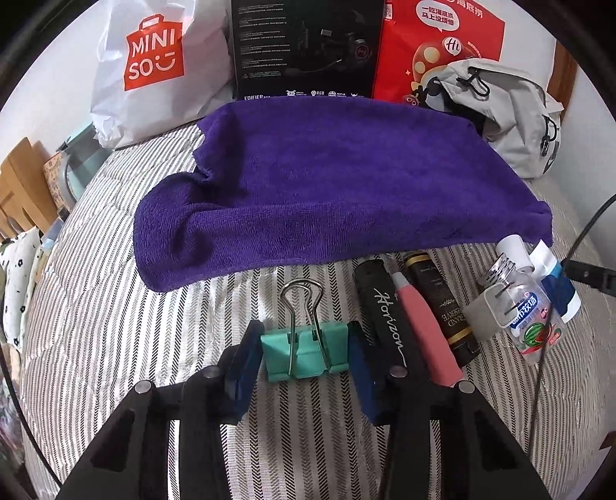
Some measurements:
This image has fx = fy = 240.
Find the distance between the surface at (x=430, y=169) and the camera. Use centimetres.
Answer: 20.8
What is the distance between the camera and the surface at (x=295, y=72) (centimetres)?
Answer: 26.0
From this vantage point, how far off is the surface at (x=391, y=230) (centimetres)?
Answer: 13.5
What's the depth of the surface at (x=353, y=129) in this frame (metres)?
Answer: 0.245
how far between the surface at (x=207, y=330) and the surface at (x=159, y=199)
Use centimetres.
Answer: 8.2
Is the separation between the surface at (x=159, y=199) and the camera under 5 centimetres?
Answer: No.
